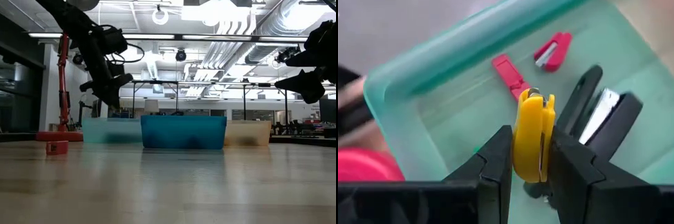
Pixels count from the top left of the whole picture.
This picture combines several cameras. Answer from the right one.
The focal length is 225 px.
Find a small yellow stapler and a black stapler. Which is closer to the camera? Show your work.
Small yellow stapler: at (533, 135), depth ≈ 9.2 cm
Black stapler: at (600, 110), depth ≈ 18.8 cm
Depths: 9.2 < 18.8
Answer: small yellow stapler
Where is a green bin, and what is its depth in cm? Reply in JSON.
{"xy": [399, 106], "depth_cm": 19.1}
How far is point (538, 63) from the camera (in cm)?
21.7
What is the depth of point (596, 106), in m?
0.190
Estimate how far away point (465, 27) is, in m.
0.186
